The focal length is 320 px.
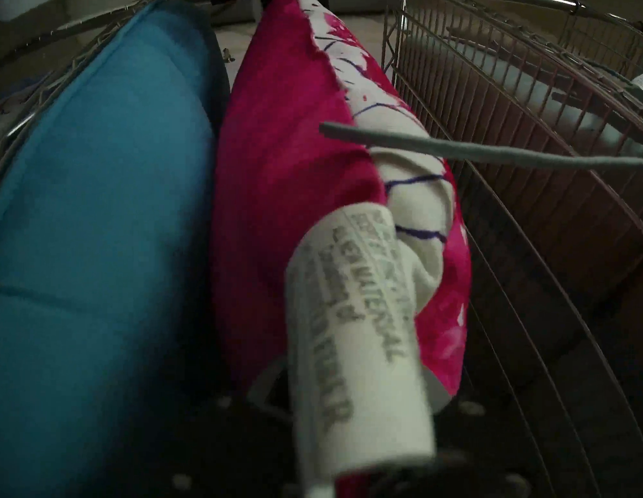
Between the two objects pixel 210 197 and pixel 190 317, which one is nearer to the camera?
pixel 190 317

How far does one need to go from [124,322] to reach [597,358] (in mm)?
307

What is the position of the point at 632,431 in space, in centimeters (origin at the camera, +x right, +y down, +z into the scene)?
(22.6, 13.5, 16.5)

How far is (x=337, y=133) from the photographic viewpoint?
105 mm

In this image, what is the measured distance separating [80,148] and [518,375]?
41.3cm

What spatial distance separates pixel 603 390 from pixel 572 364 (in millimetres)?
36

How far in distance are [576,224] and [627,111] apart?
0.334 feet

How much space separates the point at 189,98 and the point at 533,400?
0.414 metres

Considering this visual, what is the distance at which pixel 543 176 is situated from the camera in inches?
9.53

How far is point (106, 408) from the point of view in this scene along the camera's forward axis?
0.298 feet

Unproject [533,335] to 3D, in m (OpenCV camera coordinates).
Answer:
(0.211, 0.087, 0.283)

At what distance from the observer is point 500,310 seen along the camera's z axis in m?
0.334

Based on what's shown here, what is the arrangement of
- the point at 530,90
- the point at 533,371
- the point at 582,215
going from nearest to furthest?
1. the point at 582,215
2. the point at 530,90
3. the point at 533,371

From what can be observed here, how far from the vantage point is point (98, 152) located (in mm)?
124

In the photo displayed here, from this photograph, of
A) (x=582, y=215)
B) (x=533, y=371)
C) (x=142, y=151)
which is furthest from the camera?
(x=533, y=371)

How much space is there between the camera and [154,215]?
5.26 inches

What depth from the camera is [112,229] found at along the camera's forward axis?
0.115 metres

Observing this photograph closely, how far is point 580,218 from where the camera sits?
21.0 cm

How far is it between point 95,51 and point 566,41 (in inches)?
31.00

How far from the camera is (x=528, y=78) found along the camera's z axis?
0.238m

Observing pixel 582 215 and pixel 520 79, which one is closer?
pixel 582 215

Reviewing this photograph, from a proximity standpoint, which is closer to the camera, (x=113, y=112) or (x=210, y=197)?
(x=113, y=112)

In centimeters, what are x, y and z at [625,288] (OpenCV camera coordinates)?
(20.9, 2.7, 17.6)
